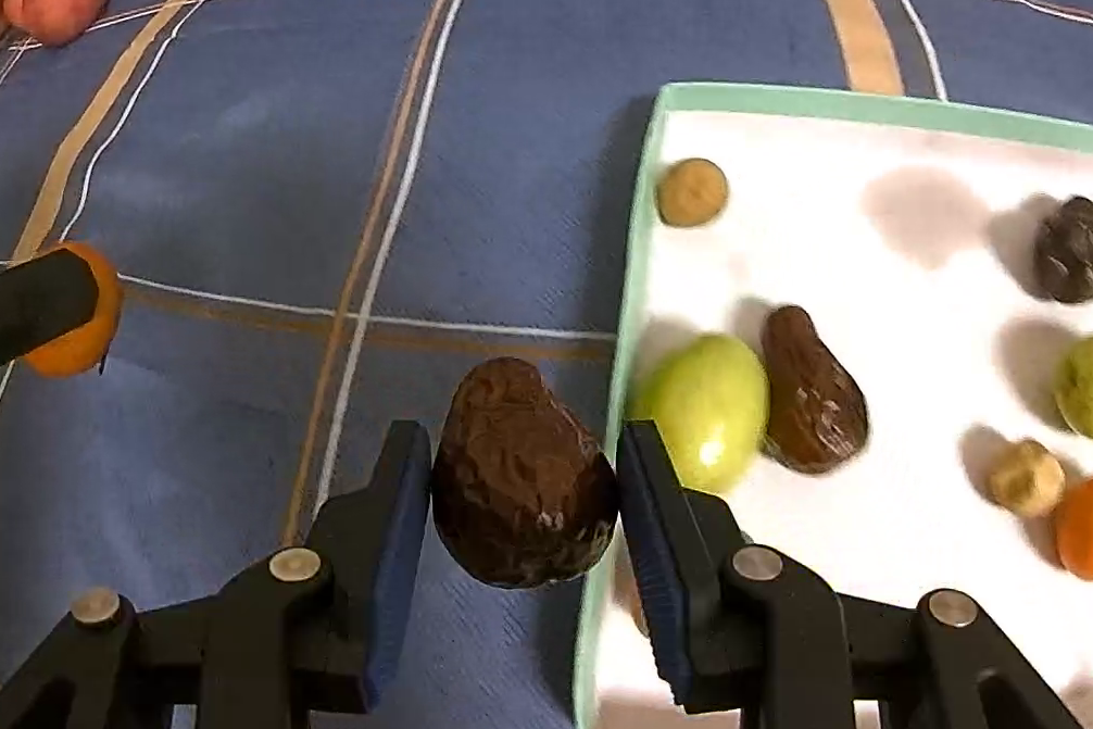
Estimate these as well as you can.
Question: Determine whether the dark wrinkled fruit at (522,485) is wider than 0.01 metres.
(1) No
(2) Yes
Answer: (2)

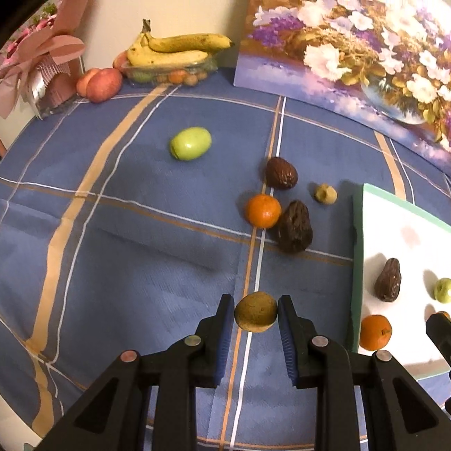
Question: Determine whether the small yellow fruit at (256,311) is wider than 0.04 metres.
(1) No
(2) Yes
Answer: (1)

